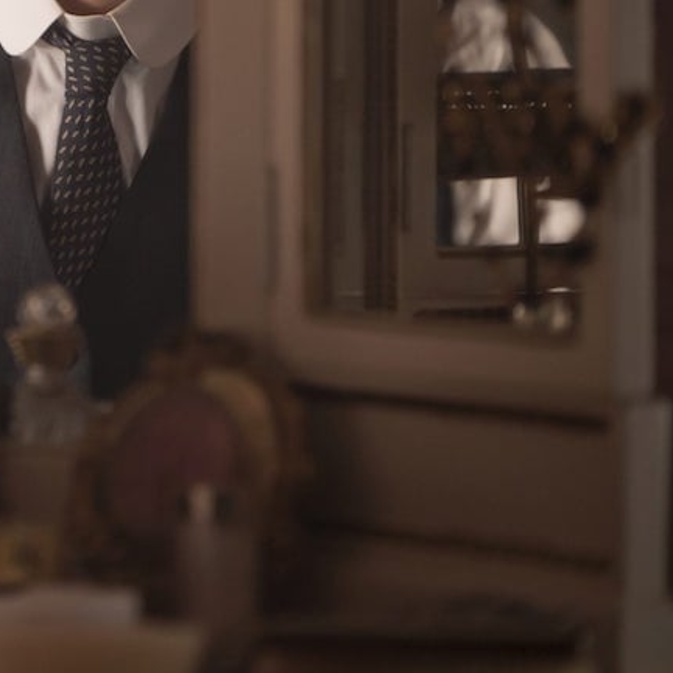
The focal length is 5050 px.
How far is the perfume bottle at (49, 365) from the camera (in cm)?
332.6
